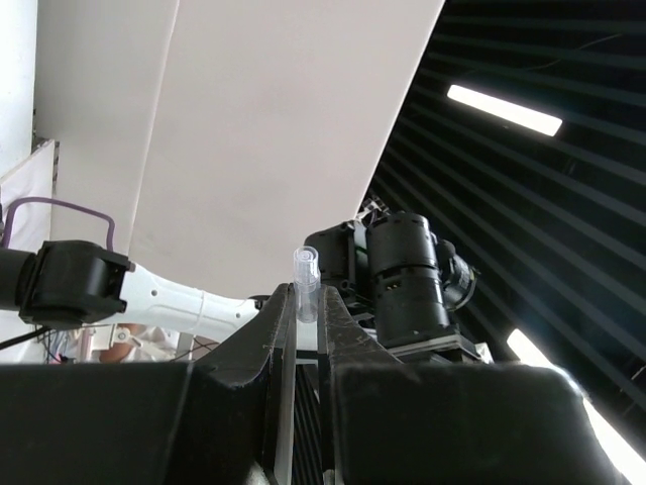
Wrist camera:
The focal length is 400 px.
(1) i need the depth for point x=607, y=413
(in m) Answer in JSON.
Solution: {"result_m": 2.21}
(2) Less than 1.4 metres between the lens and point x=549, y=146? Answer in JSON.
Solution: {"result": false}
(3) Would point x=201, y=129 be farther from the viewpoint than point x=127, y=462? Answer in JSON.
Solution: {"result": true}
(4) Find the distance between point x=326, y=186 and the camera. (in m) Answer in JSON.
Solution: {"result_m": 0.77}
